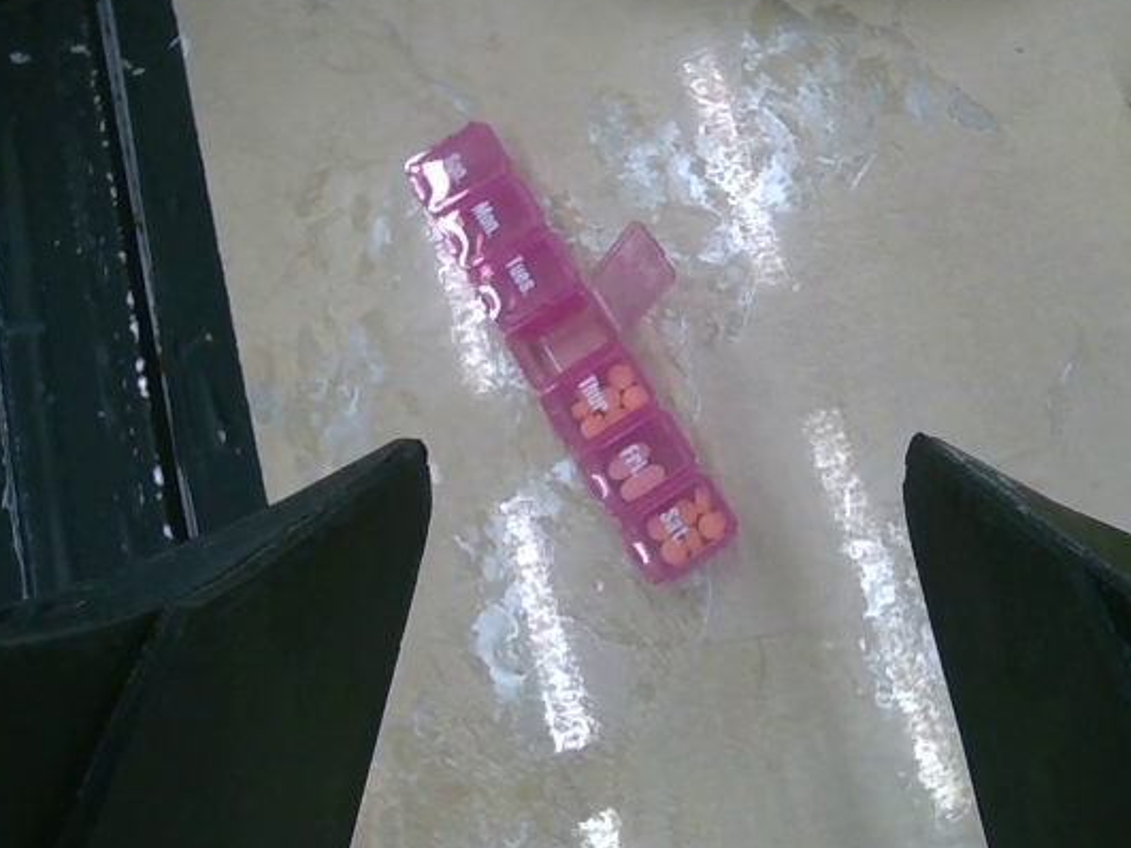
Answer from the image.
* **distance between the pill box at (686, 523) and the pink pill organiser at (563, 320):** 93 mm
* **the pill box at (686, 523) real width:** 39 mm
